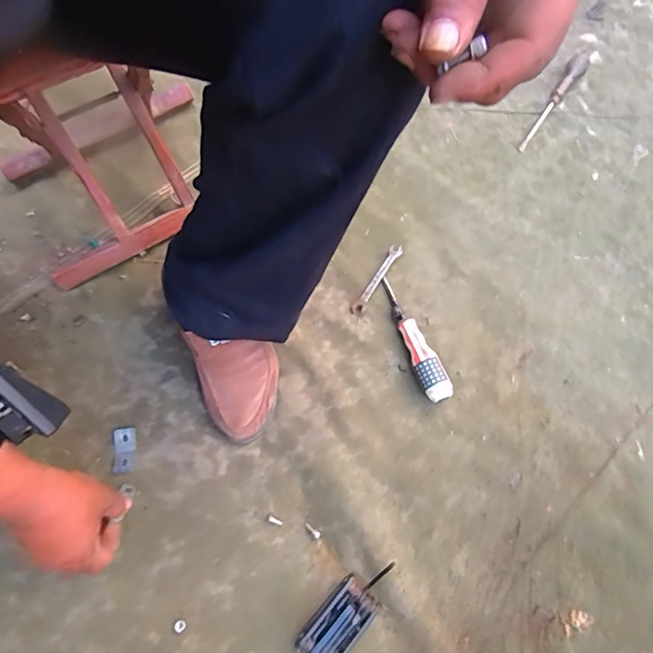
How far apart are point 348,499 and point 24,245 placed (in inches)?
22.80

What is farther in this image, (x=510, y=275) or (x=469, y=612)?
(x=510, y=275)

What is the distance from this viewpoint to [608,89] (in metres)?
0.78

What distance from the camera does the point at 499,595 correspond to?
500mm

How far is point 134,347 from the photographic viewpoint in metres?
0.61

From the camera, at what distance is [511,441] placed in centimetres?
56.4

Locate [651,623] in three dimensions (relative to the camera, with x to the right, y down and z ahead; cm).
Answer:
(33.9, 31.0, 48.1)

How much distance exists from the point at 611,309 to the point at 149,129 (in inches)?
26.27

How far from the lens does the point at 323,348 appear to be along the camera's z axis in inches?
23.85

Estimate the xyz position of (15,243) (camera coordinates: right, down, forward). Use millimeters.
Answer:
(-452, -120, 672)

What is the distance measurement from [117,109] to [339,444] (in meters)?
0.64

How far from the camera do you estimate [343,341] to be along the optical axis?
612mm

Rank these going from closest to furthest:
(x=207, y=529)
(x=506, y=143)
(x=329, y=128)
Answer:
(x=329, y=128)
(x=207, y=529)
(x=506, y=143)

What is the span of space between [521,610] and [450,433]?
0.641 feet

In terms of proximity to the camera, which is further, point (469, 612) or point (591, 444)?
point (591, 444)

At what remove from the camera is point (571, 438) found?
0.56 m

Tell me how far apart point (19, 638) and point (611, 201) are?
0.95 meters

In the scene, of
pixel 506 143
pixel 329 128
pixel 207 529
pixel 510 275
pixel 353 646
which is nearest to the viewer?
pixel 329 128

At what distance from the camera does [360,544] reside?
51.6 cm

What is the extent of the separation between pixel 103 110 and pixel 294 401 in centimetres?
57.7

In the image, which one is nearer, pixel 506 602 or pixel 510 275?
pixel 506 602

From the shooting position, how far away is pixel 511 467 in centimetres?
55.0

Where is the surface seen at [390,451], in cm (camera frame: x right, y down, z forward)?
(7.6, 15.0, 55.5)
